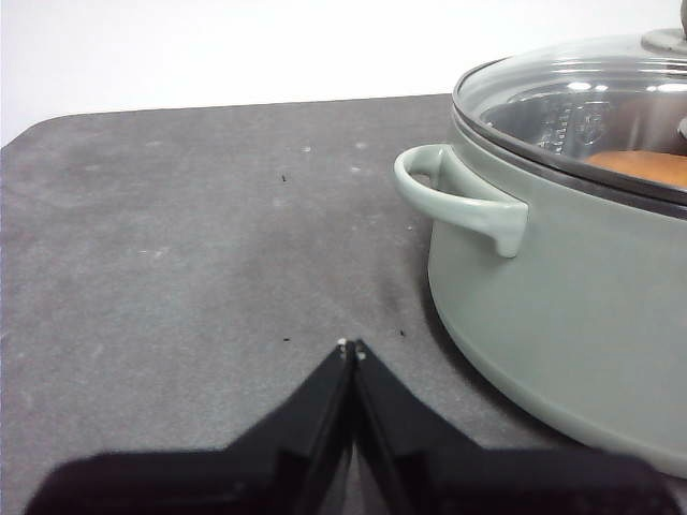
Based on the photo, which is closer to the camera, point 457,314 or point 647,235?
point 647,235

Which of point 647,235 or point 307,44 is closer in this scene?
point 647,235

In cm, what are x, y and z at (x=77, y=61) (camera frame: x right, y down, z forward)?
(-37.5, -27.0, 67.1)

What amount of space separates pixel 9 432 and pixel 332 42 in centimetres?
62.4

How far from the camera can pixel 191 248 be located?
39.4 cm

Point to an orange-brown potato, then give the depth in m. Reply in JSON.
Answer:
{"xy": [643, 167], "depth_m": 0.262}

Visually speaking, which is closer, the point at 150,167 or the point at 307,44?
the point at 150,167

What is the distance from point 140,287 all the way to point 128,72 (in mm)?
465

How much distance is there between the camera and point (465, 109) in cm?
23.5

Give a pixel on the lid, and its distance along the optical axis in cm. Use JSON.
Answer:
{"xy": [580, 102], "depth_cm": 32.4}

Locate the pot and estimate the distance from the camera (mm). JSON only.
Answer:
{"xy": [558, 311], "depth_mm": 195}

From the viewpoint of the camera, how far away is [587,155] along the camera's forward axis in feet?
1.09

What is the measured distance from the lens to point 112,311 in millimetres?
330

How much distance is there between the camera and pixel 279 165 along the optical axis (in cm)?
53.4

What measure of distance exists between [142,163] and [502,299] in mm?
460

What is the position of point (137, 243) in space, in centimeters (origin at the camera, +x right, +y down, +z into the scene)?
(-17.6, -1.3, 40.3)

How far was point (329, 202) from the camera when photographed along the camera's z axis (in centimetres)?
46.0

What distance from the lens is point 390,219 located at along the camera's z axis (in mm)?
429

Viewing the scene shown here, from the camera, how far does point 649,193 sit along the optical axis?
0.16m

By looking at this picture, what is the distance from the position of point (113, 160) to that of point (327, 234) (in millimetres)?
302
